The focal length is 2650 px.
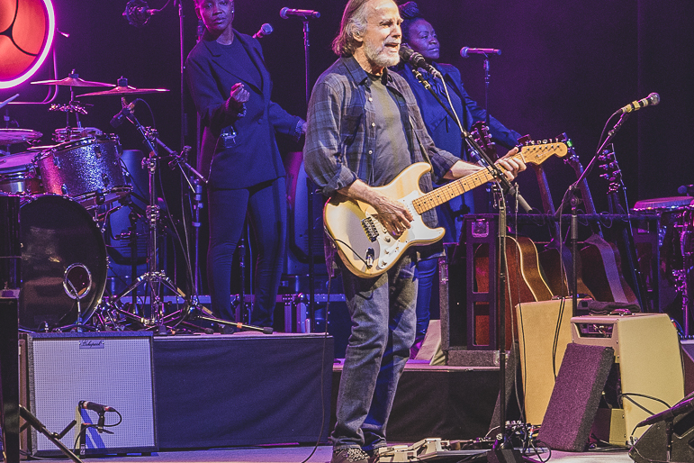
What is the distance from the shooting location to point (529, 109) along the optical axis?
64.9 feet

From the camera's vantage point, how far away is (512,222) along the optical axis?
1607 centimetres

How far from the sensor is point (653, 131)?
65.1ft

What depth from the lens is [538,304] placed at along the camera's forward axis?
14032 millimetres

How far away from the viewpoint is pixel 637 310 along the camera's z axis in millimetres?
14466

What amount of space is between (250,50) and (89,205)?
1943mm

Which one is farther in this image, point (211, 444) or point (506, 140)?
point (506, 140)

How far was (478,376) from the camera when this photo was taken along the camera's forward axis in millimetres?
13646

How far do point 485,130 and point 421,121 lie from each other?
6419mm

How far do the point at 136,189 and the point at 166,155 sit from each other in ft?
7.41

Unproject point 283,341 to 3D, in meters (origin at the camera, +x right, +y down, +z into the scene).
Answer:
(-0.35, 0.61, 14.57)

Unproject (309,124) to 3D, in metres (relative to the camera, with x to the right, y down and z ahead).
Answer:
(-0.16, -0.44, 11.00)

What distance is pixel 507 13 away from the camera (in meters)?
19.6

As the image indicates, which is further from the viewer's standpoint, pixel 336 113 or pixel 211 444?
pixel 211 444

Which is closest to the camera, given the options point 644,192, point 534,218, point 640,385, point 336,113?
point 336,113

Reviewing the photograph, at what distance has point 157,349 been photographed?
553 inches

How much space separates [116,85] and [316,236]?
7.45 ft

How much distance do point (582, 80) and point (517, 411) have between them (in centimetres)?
702

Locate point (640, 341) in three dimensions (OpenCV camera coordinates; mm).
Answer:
(1469, 552, 13233)

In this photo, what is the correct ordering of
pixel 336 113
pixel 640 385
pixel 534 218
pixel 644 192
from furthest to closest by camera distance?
1. pixel 644 192
2. pixel 534 218
3. pixel 640 385
4. pixel 336 113

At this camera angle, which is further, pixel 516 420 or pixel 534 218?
pixel 534 218

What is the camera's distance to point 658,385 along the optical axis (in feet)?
44.1

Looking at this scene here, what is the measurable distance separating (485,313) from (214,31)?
4.16 metres
